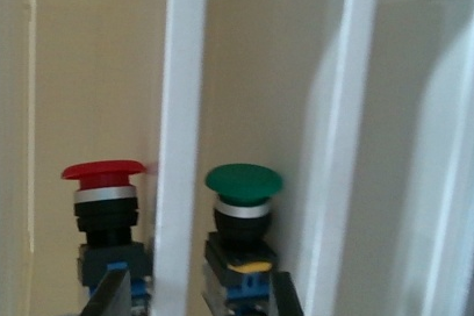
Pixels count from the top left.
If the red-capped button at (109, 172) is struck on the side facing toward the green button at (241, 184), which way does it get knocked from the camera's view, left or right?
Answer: Left.
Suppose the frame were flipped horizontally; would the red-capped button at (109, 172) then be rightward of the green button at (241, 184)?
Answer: Yes.
